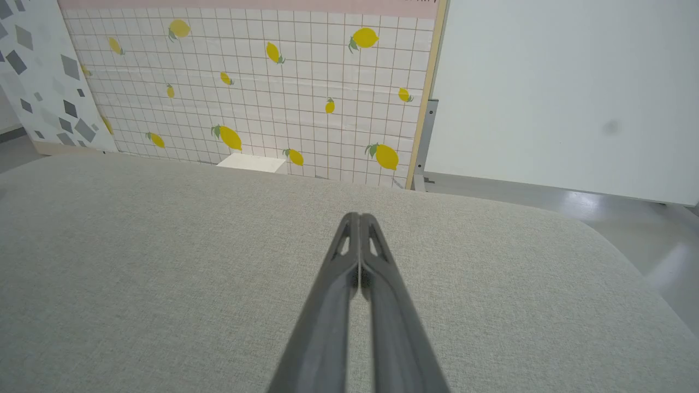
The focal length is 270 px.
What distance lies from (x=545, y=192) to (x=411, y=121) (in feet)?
2.247

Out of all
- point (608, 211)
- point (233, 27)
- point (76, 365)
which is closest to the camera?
point (76, 365)

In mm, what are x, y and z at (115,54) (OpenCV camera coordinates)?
(-823, -495, 915)

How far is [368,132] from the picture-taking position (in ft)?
2.930

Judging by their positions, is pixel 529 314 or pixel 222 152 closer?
pixel 529 314

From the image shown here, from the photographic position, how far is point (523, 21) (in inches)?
31.33

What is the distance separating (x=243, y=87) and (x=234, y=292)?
0.821 m

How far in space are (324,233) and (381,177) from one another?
65.9 cm

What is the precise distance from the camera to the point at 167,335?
22.1 centimetres

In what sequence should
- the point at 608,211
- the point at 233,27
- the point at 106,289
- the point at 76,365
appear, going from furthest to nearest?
the point at 608,211, the point at 233,27, the point at 106,289, the point at 76,365

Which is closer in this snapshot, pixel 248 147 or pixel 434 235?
pixel 434 235

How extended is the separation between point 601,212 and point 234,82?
4.752 ft

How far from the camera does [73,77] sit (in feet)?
3.260

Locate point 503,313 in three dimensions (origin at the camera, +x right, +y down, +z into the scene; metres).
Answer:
(0.146, 0.112, 0.255)

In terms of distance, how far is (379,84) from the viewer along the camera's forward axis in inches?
31.86

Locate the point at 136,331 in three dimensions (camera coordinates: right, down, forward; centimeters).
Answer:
(-18.0, 11.5, 22.2)

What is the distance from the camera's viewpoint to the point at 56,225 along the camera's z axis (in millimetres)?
324

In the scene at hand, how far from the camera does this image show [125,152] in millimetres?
1158

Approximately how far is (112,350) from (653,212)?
165.2cm

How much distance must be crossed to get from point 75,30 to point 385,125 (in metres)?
1.135

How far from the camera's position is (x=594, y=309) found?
0.269 meters

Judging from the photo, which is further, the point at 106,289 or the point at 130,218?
the point at 130,218

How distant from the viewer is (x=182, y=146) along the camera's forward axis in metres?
1.079
